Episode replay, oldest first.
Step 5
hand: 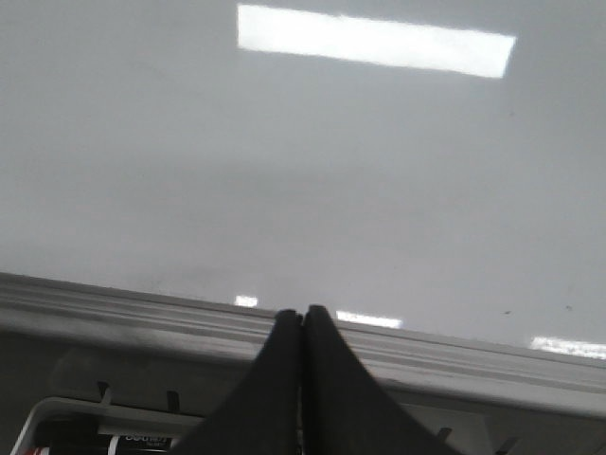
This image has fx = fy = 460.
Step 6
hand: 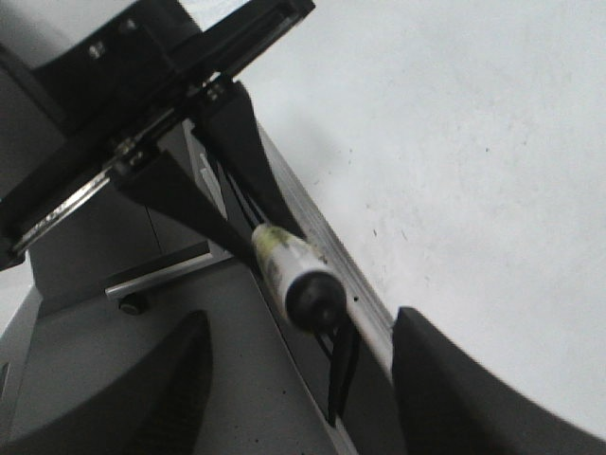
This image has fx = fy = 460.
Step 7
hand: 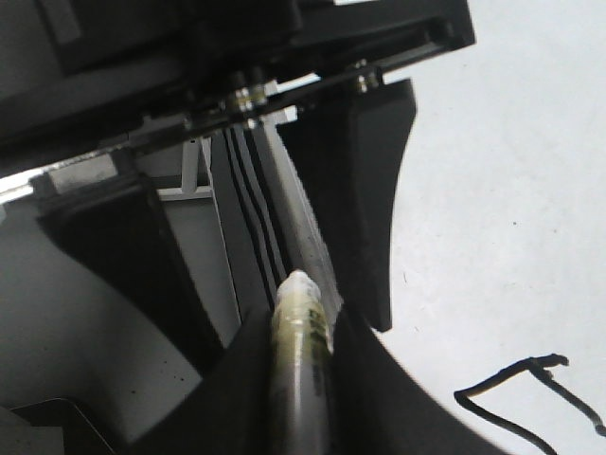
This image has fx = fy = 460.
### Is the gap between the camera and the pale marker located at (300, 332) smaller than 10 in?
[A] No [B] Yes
B

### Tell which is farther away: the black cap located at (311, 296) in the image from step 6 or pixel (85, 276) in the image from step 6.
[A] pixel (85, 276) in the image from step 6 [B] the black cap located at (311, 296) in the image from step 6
A

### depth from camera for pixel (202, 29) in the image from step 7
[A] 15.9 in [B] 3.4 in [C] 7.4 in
B

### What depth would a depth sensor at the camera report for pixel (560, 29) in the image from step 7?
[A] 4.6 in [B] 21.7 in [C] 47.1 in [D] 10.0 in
D

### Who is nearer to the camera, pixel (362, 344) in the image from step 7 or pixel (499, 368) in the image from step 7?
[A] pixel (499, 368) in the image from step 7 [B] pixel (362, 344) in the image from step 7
B

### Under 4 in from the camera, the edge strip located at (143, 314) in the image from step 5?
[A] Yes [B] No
B

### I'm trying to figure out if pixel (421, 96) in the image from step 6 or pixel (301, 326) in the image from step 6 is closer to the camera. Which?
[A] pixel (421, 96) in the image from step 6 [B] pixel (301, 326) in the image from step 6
B

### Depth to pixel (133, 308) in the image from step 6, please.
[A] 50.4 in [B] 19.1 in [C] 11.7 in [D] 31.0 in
A

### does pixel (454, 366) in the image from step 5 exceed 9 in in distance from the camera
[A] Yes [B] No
B

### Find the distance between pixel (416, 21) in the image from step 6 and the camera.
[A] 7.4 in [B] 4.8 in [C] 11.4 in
C

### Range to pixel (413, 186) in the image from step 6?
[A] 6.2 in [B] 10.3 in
B

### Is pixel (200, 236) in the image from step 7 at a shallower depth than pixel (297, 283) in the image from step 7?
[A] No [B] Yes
A

